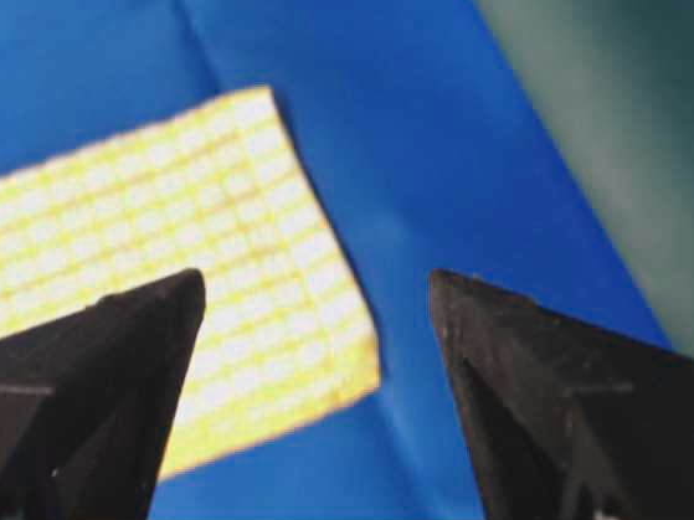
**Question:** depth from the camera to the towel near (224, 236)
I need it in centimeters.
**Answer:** approx. 33.5 cm

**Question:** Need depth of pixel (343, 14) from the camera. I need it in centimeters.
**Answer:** approx. 38.3 cm

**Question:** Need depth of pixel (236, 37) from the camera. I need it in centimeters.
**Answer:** approx. 37.7 cm

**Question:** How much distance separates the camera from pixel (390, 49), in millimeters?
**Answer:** approx. 376 mm

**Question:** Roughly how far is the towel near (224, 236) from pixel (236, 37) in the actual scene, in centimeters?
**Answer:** approx. 10.4 cm

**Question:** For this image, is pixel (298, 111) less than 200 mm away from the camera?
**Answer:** no

